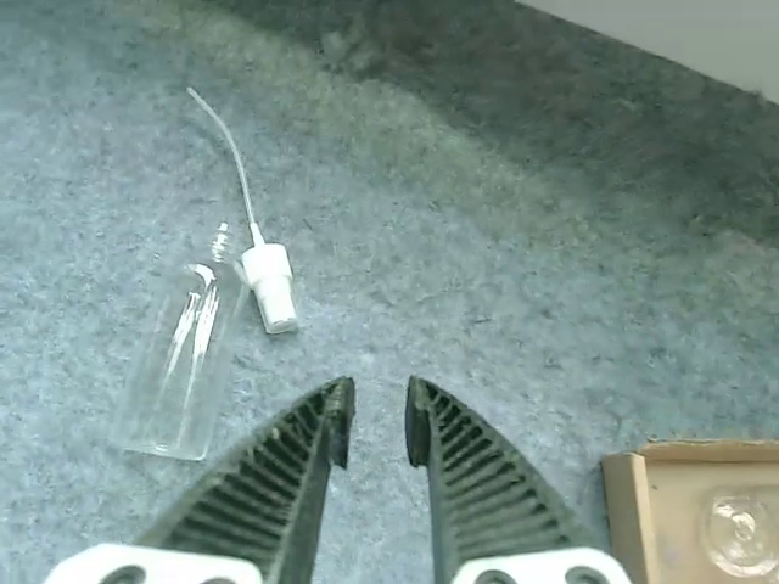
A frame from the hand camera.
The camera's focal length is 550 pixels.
What horizontal direction, left or right, takes the cardboard box at pixel [694, 505] to the bottle at pixel [166, 416] in this picture?
left
Relative to the photo, should the cardboard box at pixel [694, 505] be pushed down or up so it arrives at the bottle at pixel [166, 416]?
up
Is the bottle at pixel [166, 416] too broad to fit between fingers with a 2 cm opening? Return a boolean.
true
